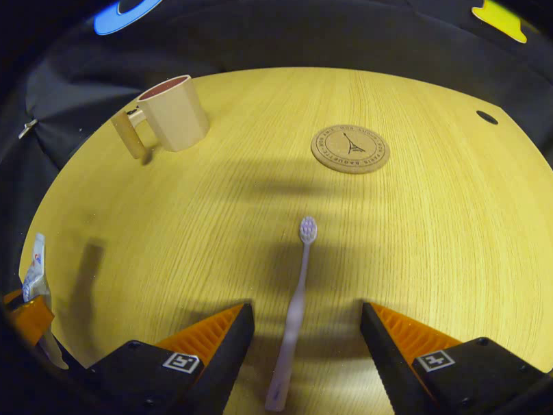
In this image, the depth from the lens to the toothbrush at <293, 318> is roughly 5.7 inches.
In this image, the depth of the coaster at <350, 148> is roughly 9.2 inches.
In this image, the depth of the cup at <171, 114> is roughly 9.2 inches.
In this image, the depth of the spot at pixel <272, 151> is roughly 10.0 inches.
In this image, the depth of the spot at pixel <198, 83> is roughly 18.1 inches.
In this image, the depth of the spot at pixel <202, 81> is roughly 18.4 inches.
